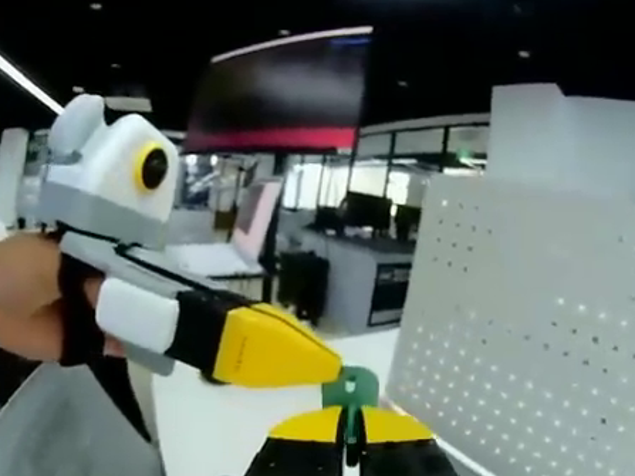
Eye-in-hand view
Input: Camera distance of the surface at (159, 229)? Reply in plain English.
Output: It's roughly 0.5 ft from the lens.
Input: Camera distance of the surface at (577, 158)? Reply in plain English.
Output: It's roughly 6.0 ft from the lens.
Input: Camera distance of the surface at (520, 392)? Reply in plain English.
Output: It's roughly 0.8 ft from the lens.
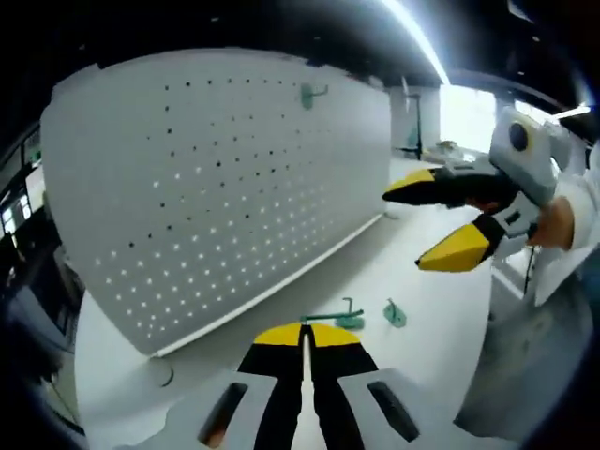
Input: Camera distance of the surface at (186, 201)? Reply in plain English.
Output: It's roughly 0.6 ft from the lens.
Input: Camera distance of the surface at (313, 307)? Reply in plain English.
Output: It's roughly 1.0 ft from the lens.
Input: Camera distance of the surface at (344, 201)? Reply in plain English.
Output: It's roughly 1.4 ft from the lens.
